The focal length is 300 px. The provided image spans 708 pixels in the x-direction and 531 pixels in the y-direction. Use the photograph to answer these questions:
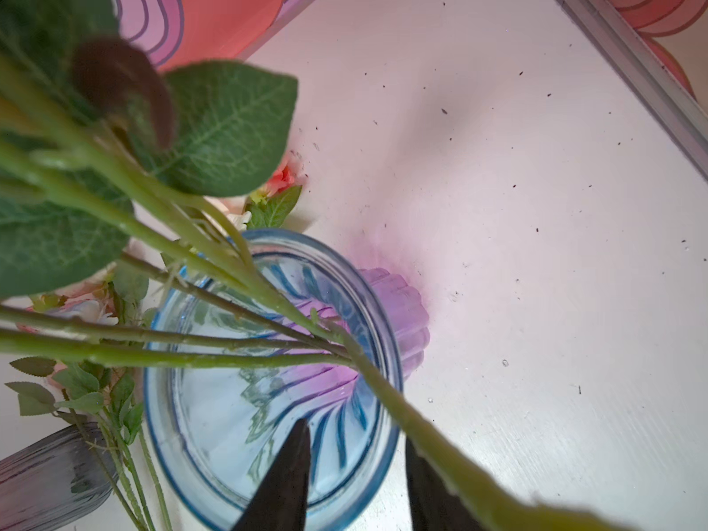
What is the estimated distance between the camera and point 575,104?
0.278 metres

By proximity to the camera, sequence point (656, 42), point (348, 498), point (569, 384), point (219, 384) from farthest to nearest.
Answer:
point (656, 42)
point (569, 384)
point (219, 384)
point (348, 498)

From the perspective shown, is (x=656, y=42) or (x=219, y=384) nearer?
(x=219, y=384)

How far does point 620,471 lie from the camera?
0.805 ft

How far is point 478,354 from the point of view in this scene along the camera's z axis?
283 millimetres

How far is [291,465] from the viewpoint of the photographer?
2.89 inches

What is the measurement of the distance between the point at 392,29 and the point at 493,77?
0.128 metres

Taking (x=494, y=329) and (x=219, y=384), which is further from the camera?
(x=494, y=329)

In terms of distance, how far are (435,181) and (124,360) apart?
291 millimetres

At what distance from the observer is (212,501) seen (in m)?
0.106

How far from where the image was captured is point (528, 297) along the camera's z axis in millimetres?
275

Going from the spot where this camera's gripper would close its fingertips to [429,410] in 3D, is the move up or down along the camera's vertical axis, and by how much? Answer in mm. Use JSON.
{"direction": "down", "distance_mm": 83}

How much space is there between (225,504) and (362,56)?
1.302 feet

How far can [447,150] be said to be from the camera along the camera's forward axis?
30.8cm

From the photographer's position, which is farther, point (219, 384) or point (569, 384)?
point (569, 384)

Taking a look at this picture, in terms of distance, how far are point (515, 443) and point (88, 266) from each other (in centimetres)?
32.4

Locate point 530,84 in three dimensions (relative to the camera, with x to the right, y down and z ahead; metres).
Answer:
(0.173, -0.166, 0.291)

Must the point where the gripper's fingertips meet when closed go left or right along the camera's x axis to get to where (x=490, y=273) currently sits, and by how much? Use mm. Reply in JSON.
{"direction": "right", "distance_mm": 133}

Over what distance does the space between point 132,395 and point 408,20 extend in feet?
1.740

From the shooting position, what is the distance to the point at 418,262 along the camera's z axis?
306 millimetres

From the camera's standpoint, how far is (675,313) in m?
0.245

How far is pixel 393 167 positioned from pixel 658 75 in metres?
0.260

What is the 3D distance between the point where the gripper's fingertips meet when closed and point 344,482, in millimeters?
15

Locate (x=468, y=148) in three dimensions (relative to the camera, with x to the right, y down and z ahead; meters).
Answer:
(0.116, -0.111, 0.302)

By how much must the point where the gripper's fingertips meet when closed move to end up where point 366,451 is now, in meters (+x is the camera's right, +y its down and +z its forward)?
(0.006, 0.005, -0.001)

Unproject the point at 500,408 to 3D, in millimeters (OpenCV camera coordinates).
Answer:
(135, 123, 274)

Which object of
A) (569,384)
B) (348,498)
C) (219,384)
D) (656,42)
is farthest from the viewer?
(656,42)
